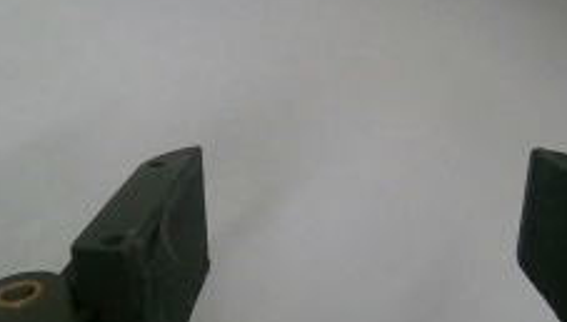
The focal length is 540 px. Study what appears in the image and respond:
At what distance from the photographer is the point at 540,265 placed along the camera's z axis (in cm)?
9.8

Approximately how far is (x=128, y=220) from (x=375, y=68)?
13.5 cm

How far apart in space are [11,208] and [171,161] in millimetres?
59

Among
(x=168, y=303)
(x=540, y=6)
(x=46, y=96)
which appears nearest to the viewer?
(x=168, y=303)

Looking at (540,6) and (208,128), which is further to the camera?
(540,6)

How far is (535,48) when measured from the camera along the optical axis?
0.753 ft

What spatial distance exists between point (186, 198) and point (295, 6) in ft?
0.382

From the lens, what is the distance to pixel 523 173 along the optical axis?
0.201 meters

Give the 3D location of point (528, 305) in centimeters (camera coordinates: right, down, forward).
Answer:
(8.4, 5.0, 18.0)

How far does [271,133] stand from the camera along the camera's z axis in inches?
6.64

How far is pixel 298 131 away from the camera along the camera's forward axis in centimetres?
17.2

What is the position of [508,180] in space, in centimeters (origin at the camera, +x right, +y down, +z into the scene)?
(8.4, 0.7, 19.7)

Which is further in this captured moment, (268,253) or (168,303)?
(268,253)

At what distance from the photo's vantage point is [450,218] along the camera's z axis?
0.594 ft

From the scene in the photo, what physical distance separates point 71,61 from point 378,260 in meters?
0.106

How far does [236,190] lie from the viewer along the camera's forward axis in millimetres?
158

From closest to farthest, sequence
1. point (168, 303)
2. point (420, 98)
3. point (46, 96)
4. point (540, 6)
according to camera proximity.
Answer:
point (168, 303) < point (46, 96) < point (420, 98) < point (540, 6)

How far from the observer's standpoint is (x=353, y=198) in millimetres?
171

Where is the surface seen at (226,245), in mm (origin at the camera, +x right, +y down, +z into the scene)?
(-16, 24, 151)

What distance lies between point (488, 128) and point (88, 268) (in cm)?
16.9

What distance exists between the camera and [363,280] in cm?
16.2

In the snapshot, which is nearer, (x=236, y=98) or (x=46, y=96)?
(x=46, y=96)

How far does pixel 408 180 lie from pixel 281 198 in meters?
0.047
